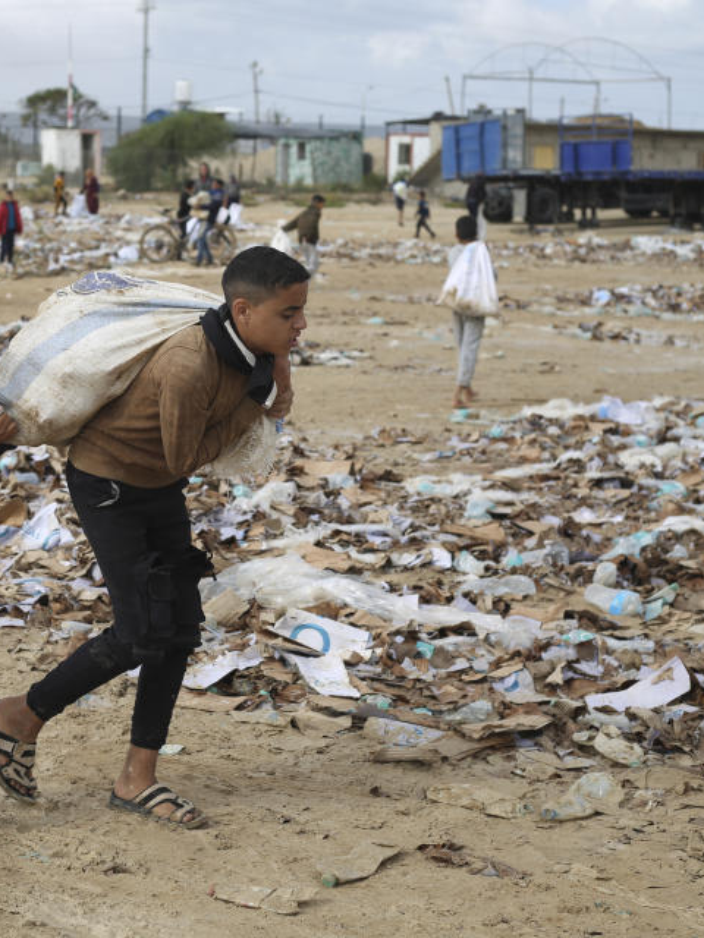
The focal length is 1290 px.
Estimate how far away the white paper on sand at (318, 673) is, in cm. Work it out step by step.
Edge pixels: (286, 654), (360, 696)
True span ≈ 31.0 cm
Span in the image = sqrt((360 - 286)^2 + (696 - 654)^2) = 85 px
Depth = focal length * true span / span in the image = 1290 * 31.0 / 85 = 470.5 cm
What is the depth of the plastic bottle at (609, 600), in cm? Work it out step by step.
Edge pixels: (584, 596), (642, 606)
True span ≈ 25.1 cm
Span in the image = sqrt((642 - 584)^2 + (606 - 596)^2) = 59 px
Depth = focal length * true span / span in the image = 1290 * 25.1 / 59 = 548.8 cm
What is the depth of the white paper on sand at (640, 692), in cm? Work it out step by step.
Edge pixels: (590, 709), (685, 667)
True span ≈ 36.0 cm
Span in the image = sqrt((685 - 590)^2 + (709 - 667)^2) = 104 px
Depth = focal length * true span / span in the image = 1290 * 36.0 / 104 = 446.5 cm
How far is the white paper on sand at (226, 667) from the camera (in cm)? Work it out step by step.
Edge pixels: (182, 684), (262, 655)
True span ≈ 31.3 cm
Span in the image = sqrt((262 - 182)^2 + (684 - 655)^2) = 85 px
Depth = focal length * true span / span in the image = 1290 * 31.3 / 85 = 475.0 cm
